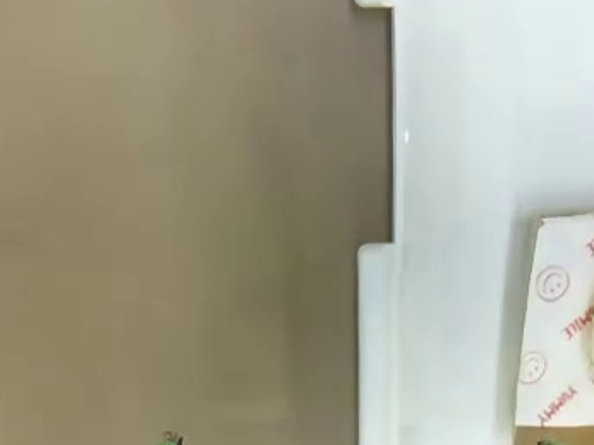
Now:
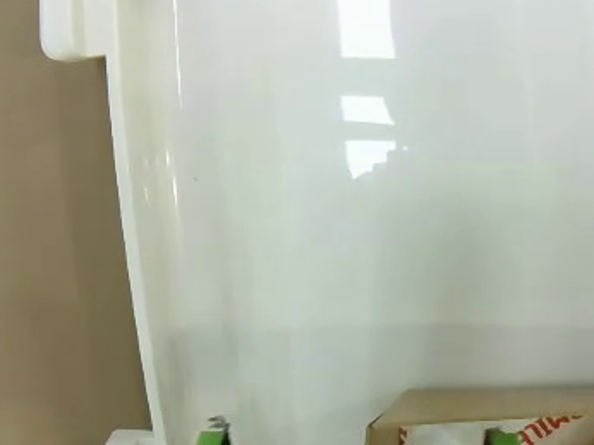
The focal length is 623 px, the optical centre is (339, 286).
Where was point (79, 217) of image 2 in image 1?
[331, 108]
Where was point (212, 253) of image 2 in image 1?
[424, 131]
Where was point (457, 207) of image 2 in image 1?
[558, 109]
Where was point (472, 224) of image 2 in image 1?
[566, 119]
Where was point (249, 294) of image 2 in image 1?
[445, 157]
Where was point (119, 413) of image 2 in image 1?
[340, 246]
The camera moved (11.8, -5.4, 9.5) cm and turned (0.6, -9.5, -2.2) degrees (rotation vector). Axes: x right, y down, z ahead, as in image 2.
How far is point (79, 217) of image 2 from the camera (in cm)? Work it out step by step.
In image 1: (331, 108)
Lens distortion: too large to triangulate
Depth ≈ 16.8 cm
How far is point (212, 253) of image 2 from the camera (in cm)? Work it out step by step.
In image 1: (424, 131)
Lens distortion: small
Corrected for the turn = (424, 131) rotated by (-0.6, 9.5, 2.2) degrees = (538, 138)
Parallax in x = 538 - 212 = 326 px
Pixels from centre = 538 - 339 = 199 px
Depth = (focal length · move right - pixels from centre · move ahead) / parallax = (623 · 11.8 - 199 · 9.5) / 326 = (7351.4 - 1890.5) / 326 = 5460.9 / 326 = 16.8 cm
